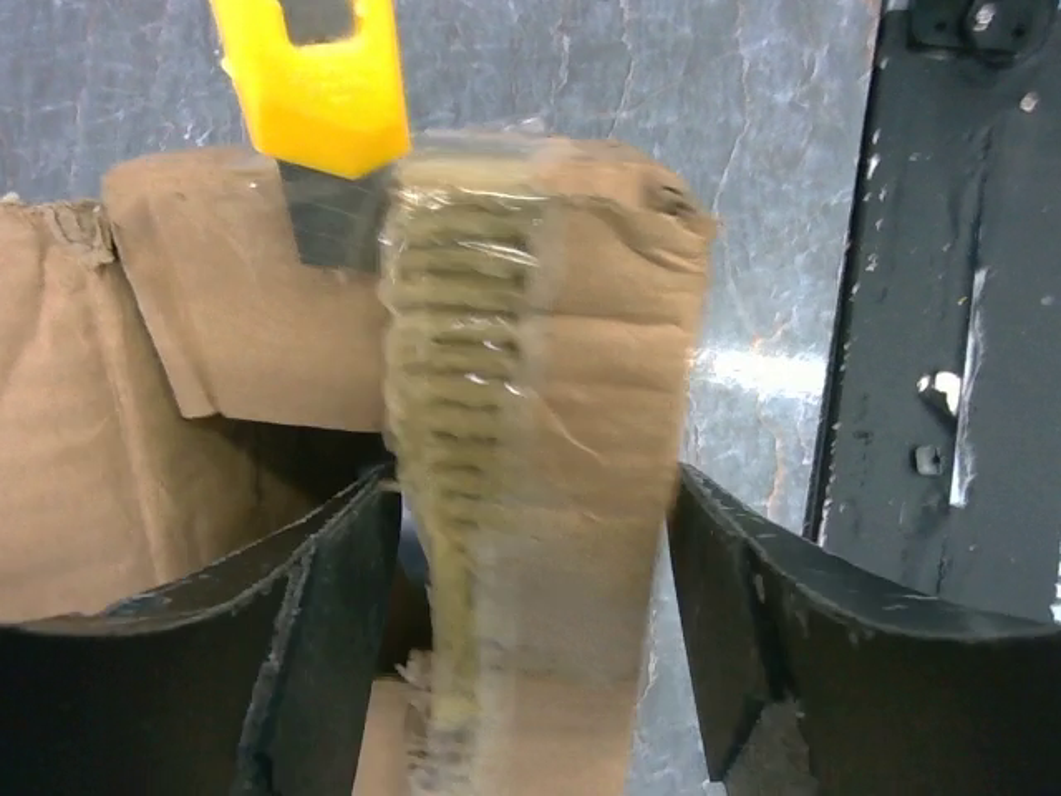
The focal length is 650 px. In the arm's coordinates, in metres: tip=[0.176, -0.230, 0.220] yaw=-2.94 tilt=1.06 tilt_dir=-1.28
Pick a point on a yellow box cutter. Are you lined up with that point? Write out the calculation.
Yellow box cutter: pixel (322, 103)
Where the gripper would land if it went straight down: (533, 481)
Gap right in the image ≈ -0.016 m
Gap up in the image ≈ 0.046 m
Image right, in the arm's axes = (cos(yaw), sin(yaw)) = (cos(-2.94), sin(-2.94)) = (-0.980, -0.200)
Image up, in the arm's axes = (-sin(yaw), cos(yaw)) = (0.200, -0.980)
Move = gap right · image right + gap up · image up = -0.016 · (-0.980, -0.200) + 0.046 · (0.200, -0.980) = (0.025, -0.042) m
Target = tip + move = (0.176, -0.230) + (0.025, -0.042) = (0.201, -0.272) m
Length of the move = √(0.025² + (-0.042)²) = 0.049 m
Lined up (within 0.02 m)? 0.049 ≥ 0.02, so no
